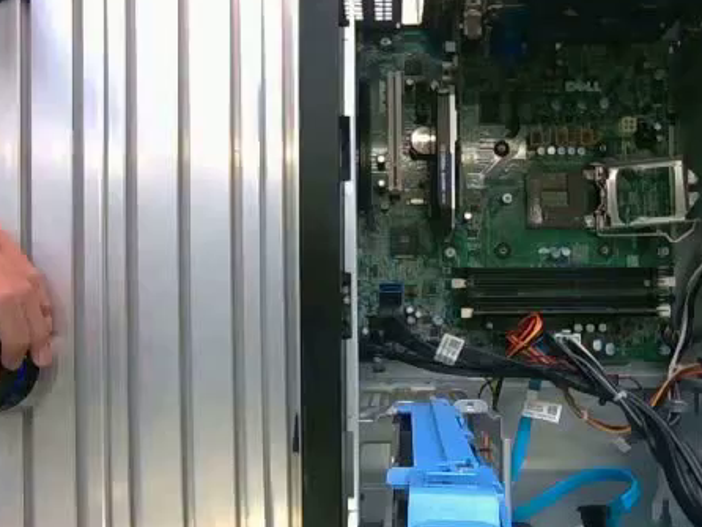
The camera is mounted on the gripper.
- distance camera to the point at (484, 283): 43.9cm
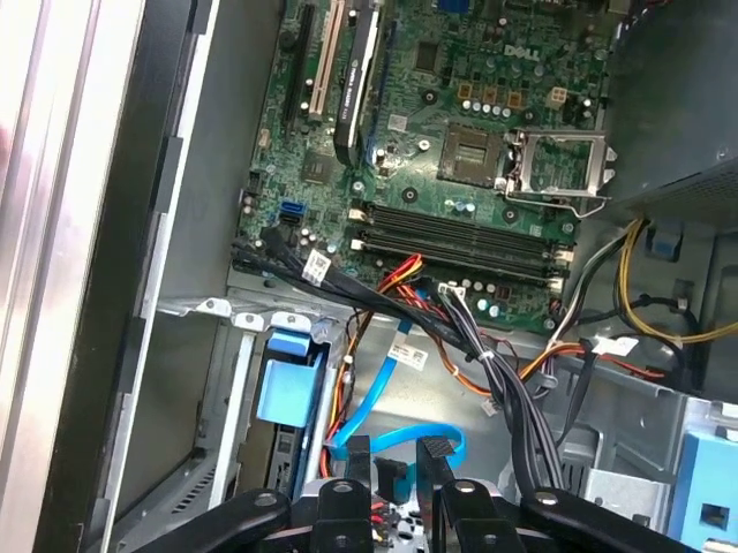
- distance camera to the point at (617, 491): 18.9cm
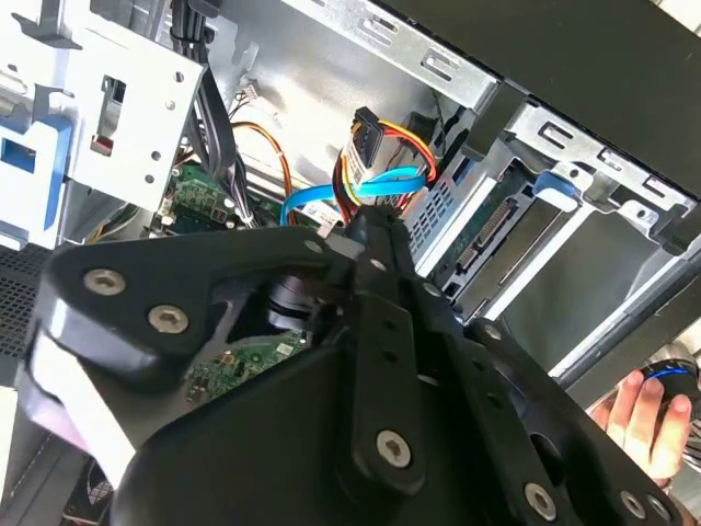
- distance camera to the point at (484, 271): 19.5cm
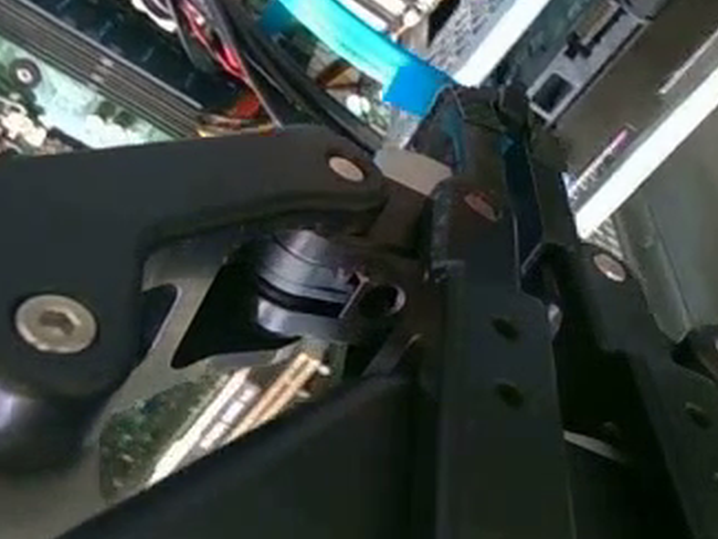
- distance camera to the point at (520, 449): 7.6cm
